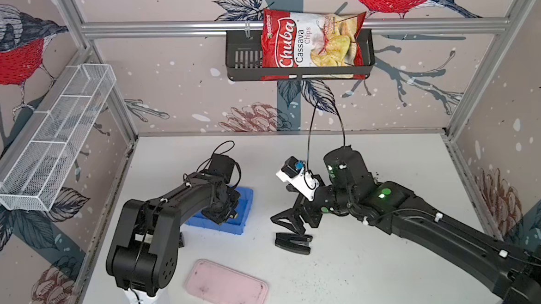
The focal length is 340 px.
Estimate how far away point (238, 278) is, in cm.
87.5
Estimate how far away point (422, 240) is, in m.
0.529
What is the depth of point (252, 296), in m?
0.830
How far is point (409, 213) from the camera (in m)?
0.545
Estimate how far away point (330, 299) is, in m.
0.859
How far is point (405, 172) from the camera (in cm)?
111.5
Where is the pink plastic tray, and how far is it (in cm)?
(208, 281), 87.4 cm
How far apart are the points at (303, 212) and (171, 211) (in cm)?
26.2
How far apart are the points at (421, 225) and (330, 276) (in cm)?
43.0
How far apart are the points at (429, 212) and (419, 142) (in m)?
0.759
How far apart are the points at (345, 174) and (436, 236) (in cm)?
17.8
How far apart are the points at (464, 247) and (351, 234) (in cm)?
49.1
